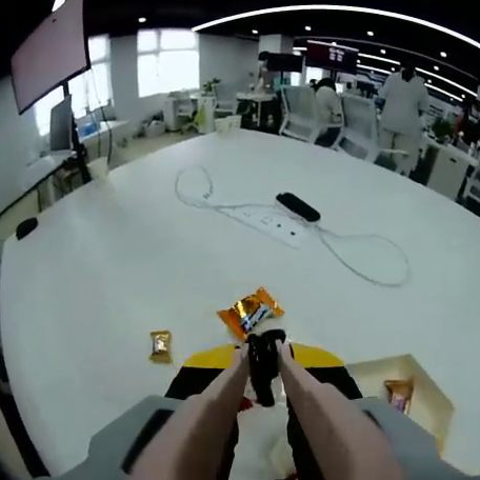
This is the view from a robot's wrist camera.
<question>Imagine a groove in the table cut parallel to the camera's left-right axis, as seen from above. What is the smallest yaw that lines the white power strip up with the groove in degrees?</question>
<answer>38 degrees</answer>
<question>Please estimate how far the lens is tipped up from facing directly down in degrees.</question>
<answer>49 degrees</answer>
